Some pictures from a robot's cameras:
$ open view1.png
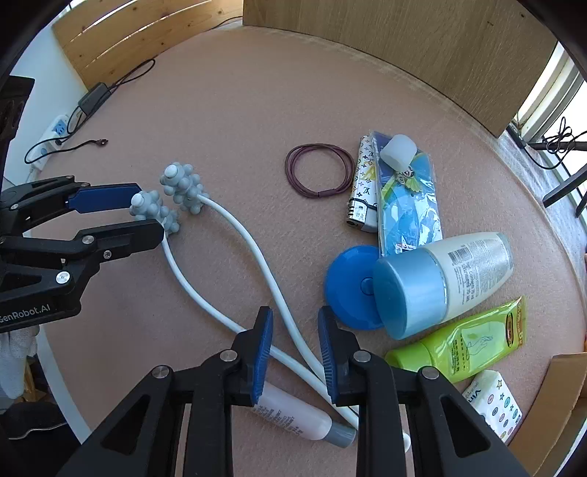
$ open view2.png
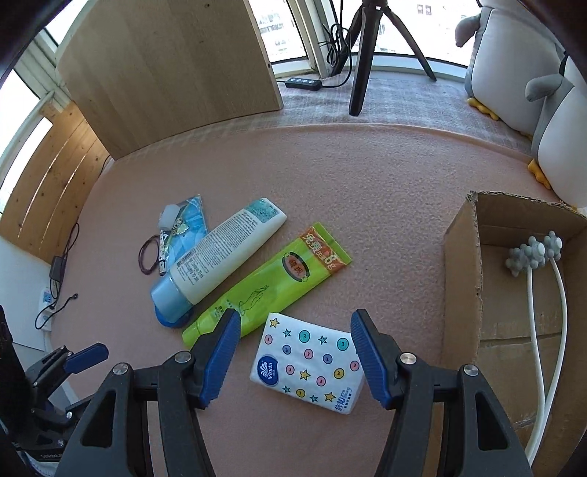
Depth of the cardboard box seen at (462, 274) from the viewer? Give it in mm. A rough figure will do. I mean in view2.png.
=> It's 110 mm away.
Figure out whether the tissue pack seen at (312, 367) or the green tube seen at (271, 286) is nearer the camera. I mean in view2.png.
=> The closer one is the tissue pack.
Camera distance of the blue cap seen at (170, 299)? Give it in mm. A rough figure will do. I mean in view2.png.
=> Roughly 170 mm.
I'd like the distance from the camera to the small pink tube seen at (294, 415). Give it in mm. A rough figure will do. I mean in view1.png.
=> Depth: 99 mm.
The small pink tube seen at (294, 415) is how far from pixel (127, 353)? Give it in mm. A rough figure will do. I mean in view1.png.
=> Straight line: 129 mm.
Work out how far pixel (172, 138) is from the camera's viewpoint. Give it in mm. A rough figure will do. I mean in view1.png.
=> Close to 181 mm.
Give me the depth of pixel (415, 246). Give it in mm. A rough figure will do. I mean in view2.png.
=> 167 mm or so.
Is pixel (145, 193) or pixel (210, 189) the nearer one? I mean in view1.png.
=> Pixel (145, 193) is nearer the lens.
